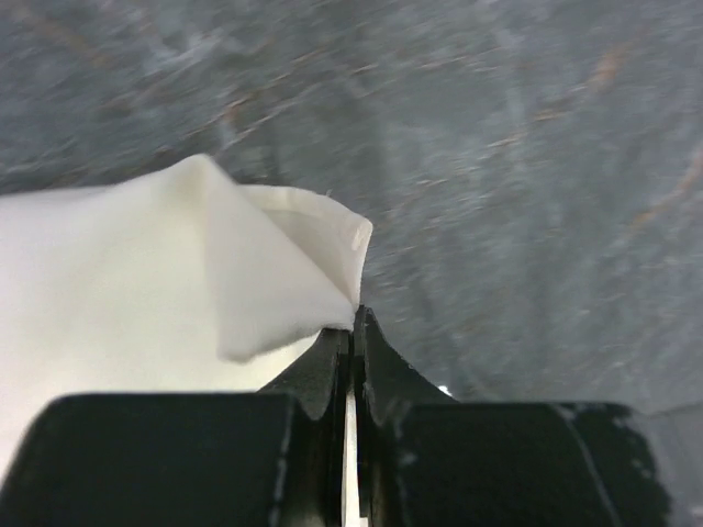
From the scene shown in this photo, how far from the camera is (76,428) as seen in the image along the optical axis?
0.107 ft

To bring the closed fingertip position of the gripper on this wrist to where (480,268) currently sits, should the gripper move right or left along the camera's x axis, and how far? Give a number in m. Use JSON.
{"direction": "right", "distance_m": 0.066}

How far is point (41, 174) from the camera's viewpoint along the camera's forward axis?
0.447 ft

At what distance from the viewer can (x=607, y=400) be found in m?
0.310

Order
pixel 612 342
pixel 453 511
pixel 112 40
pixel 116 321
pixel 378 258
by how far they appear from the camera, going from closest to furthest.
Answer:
pixel 453 511
pixel 112 40
pixel 116 321
pixel 378 258
pixel 612 342

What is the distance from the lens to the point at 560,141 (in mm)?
224

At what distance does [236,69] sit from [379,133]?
6.1 centimetres

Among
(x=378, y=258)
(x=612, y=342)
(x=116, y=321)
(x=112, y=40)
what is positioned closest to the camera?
(x=112, y=40)

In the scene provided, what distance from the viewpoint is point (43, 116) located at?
0.435 ft

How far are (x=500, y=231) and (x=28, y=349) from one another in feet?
0.683

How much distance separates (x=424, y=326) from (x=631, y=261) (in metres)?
0.158

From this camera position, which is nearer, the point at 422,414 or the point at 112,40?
the point at 422,414

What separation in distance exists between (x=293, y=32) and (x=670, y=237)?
27.8 cm

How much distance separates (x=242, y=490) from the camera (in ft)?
0.099

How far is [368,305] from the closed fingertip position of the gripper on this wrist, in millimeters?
53

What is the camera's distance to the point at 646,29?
0.227 metres

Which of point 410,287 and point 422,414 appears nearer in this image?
point 422,414

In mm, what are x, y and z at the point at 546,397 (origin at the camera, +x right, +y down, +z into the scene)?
(123, 87, 279)

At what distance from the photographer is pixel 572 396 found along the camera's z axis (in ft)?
0.954

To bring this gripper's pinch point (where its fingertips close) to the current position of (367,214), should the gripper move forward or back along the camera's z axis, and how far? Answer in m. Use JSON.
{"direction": "forward", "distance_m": 0.039}

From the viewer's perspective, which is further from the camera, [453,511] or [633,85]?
[633,85]

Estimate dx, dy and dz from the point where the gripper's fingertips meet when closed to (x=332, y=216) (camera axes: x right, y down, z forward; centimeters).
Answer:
(-0.9, -3.9, 2.8)

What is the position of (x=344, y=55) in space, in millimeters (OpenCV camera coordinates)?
(-5, -81, 166)

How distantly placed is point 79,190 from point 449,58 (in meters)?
0.153

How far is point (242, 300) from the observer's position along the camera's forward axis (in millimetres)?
164

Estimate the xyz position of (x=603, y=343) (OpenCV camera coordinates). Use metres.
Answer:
(0.166, 0.053, 0.289)

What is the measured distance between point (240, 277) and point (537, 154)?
160mm
